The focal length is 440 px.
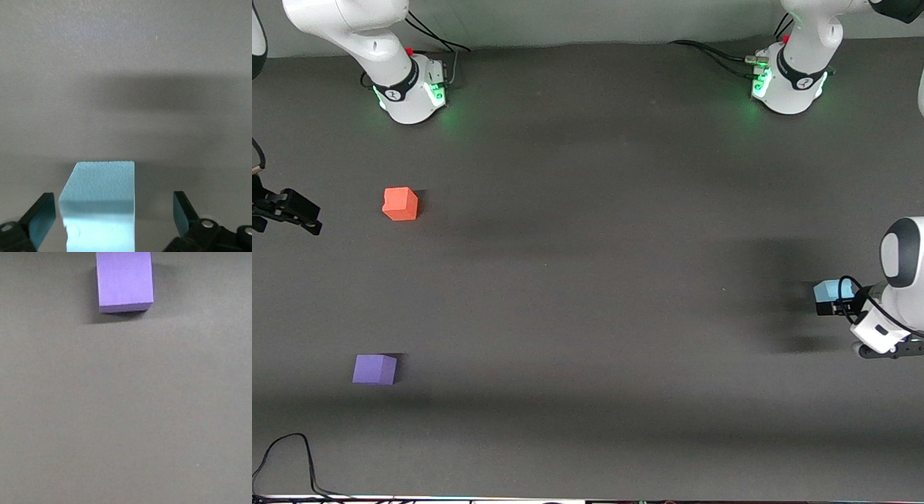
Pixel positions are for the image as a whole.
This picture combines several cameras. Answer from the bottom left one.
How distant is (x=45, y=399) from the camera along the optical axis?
55.5 cm

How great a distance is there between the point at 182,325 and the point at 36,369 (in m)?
0.193

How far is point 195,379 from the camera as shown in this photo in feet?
1.850

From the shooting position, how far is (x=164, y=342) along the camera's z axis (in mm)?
562

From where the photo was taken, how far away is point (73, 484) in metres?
0.556

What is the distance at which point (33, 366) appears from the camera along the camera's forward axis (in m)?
0.555

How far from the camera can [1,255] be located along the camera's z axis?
554 mm

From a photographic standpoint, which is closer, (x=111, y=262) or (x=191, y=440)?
(x=111, y=262)

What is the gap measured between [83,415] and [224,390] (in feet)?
0.598

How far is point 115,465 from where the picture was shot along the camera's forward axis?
559 mm

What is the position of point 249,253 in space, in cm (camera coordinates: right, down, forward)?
(15.2, -15.3, 56.7)

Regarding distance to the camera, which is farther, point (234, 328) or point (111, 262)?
point (234, 328)

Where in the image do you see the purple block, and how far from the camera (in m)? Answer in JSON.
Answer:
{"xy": [125, 279], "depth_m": 0.500}

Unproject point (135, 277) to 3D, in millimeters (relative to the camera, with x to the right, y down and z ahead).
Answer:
(10, -111, 500)

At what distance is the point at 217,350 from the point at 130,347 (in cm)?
11.1

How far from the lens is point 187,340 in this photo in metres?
0.564

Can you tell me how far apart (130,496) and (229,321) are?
10.13 inches
